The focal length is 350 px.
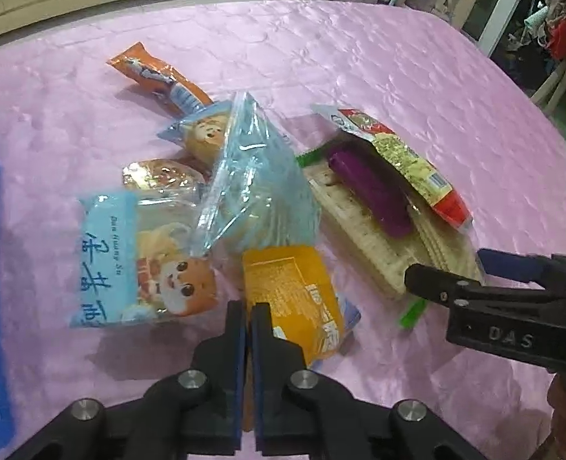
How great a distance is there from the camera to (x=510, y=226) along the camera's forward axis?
26.3 cm

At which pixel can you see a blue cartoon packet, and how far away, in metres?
(139, 259), 0.155 metres

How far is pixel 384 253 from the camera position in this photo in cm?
20.8

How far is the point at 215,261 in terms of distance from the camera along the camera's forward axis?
157 mm

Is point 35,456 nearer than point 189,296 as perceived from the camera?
Yes

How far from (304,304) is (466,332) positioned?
73 mm

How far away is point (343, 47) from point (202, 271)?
0.326 meters

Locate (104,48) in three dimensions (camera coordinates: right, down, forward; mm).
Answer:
(-183, -192, 290)

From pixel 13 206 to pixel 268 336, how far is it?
0.207 metres

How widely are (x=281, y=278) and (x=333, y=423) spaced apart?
8.5 cm

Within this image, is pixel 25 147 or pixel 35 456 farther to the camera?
pixel 25 147

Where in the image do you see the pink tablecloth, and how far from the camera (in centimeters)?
[353,67], 33.7 centimeters

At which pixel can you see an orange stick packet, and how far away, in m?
(156, 76), 0.236 m

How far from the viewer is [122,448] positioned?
59 millimetres

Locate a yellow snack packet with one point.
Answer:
(291, 290)

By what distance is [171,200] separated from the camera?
17.5 cm

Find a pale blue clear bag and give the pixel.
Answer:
(252,191)

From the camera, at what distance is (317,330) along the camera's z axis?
0.456 ft

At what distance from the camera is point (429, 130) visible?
0.999 feet

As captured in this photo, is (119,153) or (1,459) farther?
(119,153)

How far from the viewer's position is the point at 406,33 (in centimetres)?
42.6

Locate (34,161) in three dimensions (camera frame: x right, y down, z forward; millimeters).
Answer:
(-185, -51, 207)
